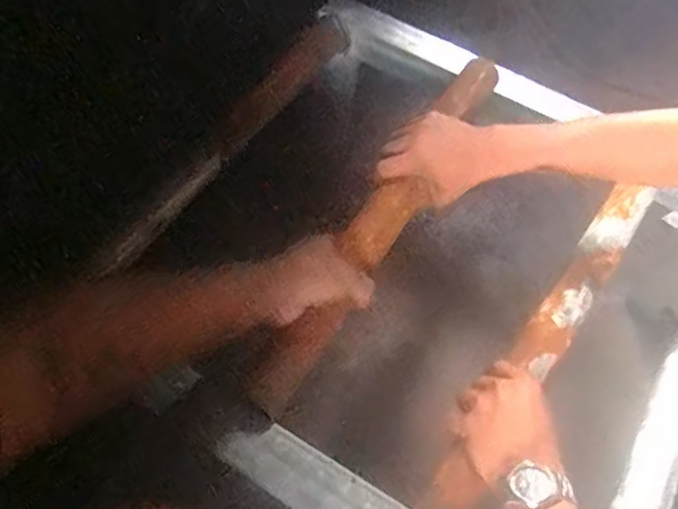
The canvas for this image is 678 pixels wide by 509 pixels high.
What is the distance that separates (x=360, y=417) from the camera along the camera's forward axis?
2.758 feet

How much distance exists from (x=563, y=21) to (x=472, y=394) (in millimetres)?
1354

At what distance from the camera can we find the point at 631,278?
945mm

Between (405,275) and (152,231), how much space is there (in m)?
0.406

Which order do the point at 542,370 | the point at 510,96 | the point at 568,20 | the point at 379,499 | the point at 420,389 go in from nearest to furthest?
the point at 379,499 → the point at 542,370 → the point at 510,96 → the point at 420,389 → the point at 568,20

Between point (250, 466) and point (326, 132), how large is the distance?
0.620 m

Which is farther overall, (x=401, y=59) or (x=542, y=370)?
(x=401, y=59)

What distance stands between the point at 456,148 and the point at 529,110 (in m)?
0.182

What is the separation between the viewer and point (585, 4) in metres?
1.590

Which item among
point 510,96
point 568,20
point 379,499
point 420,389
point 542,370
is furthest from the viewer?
point 568,20

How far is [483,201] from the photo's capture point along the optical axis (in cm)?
101.1

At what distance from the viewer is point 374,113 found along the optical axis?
102.5 cm

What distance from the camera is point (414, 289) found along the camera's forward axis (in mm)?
933

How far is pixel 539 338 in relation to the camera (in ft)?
2.068

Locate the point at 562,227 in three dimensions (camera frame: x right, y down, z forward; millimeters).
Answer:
(354, -43, 983)

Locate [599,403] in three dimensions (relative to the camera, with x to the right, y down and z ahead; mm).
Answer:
(393, 224, 933)

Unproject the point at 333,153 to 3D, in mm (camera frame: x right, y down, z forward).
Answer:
(-9, -166, 1040)

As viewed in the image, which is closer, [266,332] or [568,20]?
[266,332]

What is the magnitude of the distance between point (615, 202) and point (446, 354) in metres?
0.315

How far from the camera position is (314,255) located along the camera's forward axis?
1.778 feet

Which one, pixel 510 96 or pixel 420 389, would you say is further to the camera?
pixel 420 389

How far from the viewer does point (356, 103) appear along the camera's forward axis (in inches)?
39.15

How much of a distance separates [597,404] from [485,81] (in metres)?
0.514
